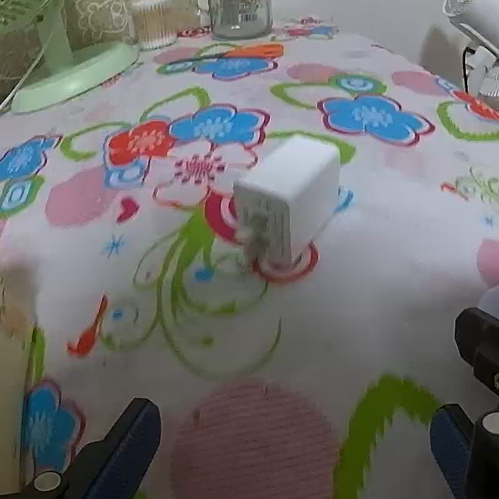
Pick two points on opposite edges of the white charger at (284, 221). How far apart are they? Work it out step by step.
Physical span: about 6.0 cm
Edge pixels: (282, 269), (289, 137)
Apparent span = sqrt((289 - 282)^2 + (269 - 137)^2) = 132 px
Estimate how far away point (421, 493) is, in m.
0.109
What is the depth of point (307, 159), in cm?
15.4
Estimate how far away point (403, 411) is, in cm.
12.7
